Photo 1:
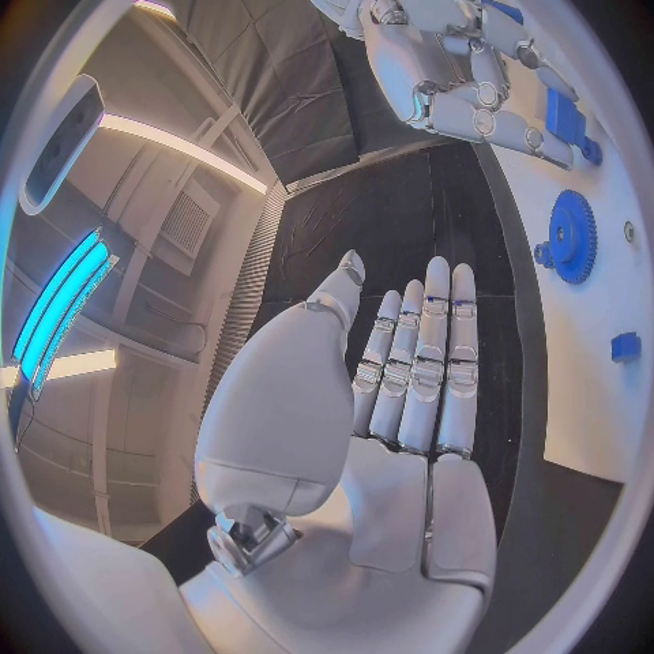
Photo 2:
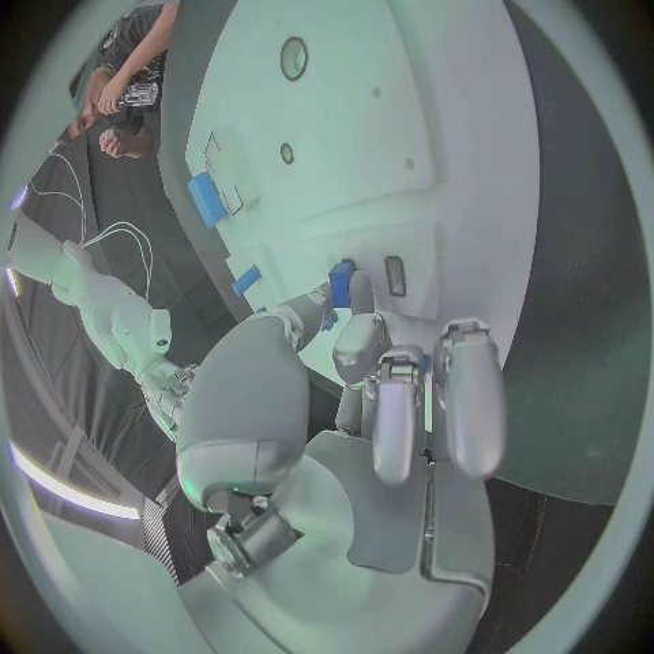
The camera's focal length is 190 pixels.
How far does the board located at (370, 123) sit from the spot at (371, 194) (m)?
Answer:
about 0.03 m
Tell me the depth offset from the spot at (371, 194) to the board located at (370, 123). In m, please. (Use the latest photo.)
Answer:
about -0.02 m
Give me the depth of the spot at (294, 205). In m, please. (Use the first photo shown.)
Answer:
about 1.30 m
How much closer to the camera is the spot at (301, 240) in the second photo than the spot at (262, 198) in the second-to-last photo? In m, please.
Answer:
1.69 m
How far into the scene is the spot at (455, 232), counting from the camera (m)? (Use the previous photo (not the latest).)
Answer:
about 0.64 m
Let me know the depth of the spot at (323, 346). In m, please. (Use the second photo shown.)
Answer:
about 0.27 m
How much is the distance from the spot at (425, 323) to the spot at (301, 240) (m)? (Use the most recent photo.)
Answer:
about 0.12 m
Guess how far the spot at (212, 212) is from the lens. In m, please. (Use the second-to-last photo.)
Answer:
about 1.61 m
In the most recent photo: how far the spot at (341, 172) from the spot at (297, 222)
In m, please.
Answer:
about 0.06 m
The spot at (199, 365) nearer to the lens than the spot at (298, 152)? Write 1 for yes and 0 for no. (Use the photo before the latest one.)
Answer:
0
